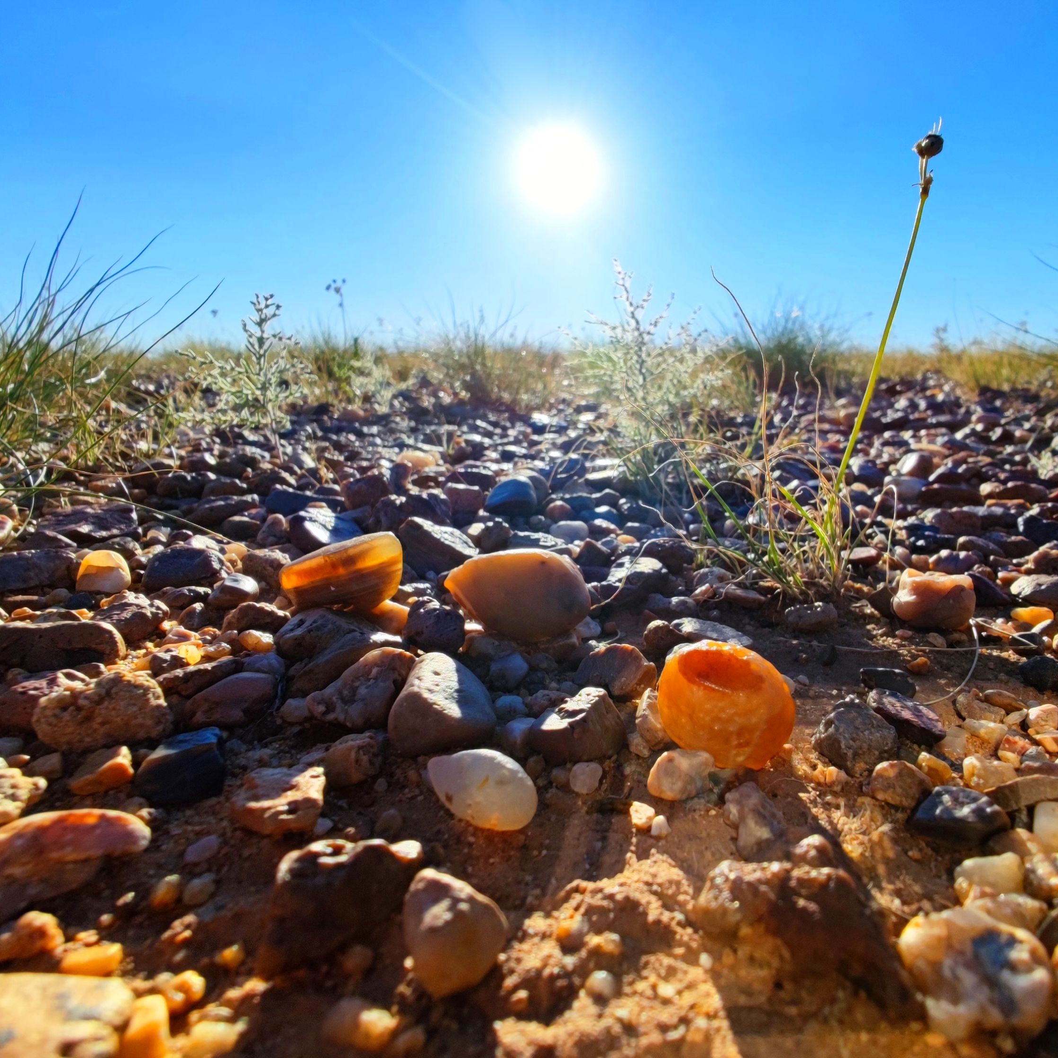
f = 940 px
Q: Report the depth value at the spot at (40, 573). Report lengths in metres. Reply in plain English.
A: Measured from the camera, the spot at (40, 573) is 0.348 metres away.
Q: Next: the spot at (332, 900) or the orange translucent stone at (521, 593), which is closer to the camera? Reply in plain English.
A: The nearer to the camera, of the spot at (332, 900) and the orange translucent stone at (521, 593), is the spot at (332, 900).
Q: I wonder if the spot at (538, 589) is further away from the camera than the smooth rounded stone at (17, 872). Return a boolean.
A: True
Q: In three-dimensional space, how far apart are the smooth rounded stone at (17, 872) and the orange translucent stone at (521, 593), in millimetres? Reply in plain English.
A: The orange translucent stone at (521, 593) lies at a distance from the smooth rounded stone at (17, 872) of about 157 millimetres.
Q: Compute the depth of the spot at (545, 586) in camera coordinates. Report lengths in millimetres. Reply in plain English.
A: The z-distance from the camera to the spot at (545, 586) is 318 millimetres.
